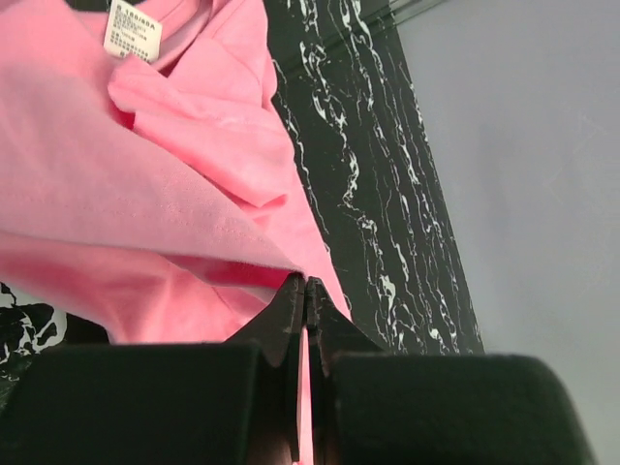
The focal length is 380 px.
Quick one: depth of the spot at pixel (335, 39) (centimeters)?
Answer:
About 42.4 cm.
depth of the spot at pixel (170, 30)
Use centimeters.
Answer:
It's roughly 24.6 cm from the lens.
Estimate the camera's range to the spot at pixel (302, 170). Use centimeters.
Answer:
About 34.8 cm from the camera.
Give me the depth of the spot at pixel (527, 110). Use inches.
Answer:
22.1 in or so.
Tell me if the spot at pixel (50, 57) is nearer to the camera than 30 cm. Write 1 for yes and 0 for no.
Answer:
1
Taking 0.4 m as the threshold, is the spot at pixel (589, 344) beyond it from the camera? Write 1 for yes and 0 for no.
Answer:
1
